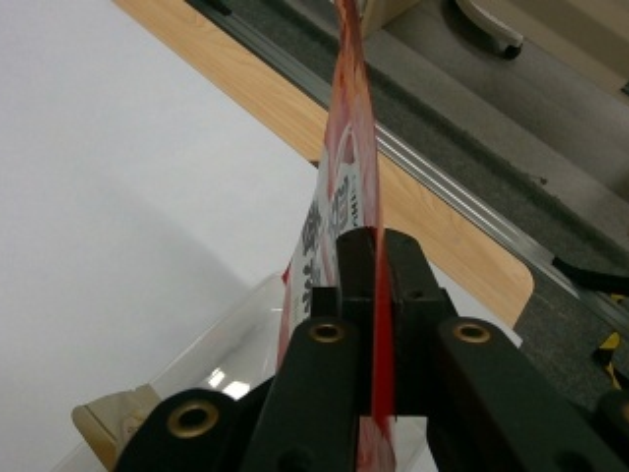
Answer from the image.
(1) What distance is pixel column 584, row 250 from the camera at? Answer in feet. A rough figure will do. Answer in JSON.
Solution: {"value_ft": 4}
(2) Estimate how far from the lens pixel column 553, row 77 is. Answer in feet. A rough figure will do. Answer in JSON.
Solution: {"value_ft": 5}
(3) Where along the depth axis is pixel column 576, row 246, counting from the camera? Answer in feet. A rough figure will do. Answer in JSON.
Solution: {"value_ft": 4}
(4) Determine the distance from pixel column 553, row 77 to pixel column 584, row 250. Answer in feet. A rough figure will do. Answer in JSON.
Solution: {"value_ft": 3}
